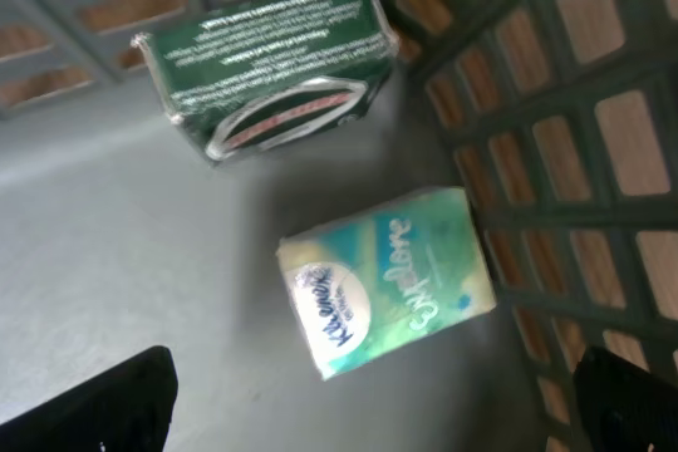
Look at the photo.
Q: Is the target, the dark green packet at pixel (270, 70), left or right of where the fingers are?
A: left
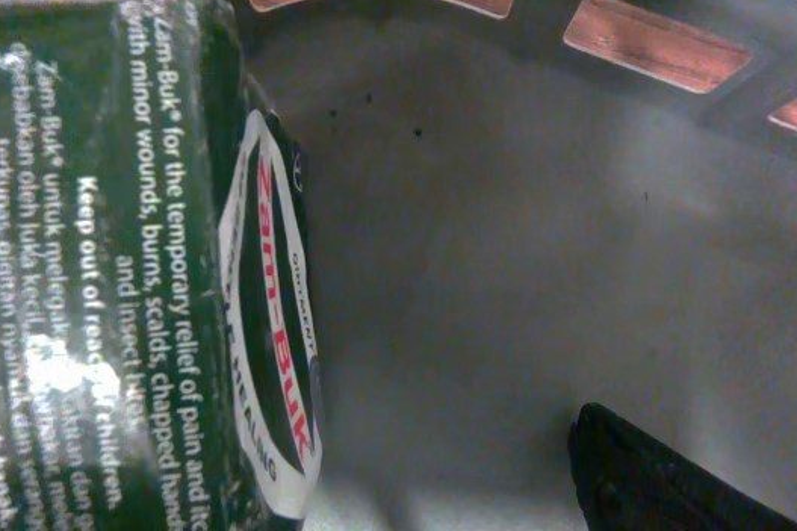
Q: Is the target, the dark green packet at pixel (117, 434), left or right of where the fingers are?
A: left
